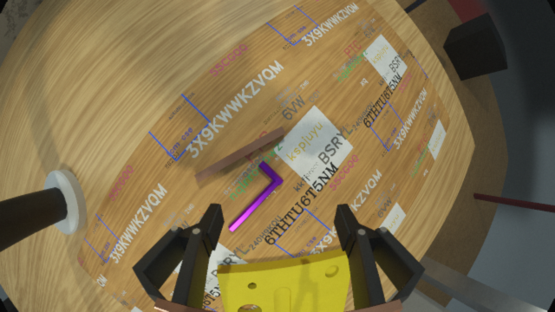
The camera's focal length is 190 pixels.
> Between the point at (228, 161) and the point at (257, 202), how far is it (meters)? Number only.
0.053
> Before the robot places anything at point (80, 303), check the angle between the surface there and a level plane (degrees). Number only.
0
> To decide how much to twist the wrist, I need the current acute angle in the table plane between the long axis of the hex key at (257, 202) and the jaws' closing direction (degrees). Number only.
46
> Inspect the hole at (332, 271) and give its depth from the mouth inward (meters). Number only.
0.006
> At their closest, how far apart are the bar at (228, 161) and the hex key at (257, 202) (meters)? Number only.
0.014
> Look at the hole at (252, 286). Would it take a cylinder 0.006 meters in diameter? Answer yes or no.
Yes
